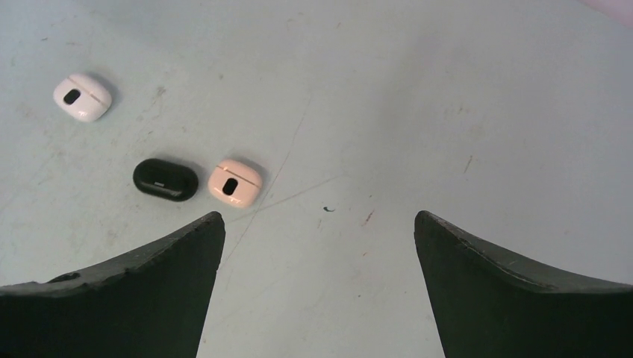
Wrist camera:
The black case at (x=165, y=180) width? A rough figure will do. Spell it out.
four centimetres

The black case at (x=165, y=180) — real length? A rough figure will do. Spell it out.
six centimetres

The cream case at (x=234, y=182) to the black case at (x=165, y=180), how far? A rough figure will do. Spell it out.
seven centimetres

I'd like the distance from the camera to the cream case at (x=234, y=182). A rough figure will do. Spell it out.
thirty-four centimetres

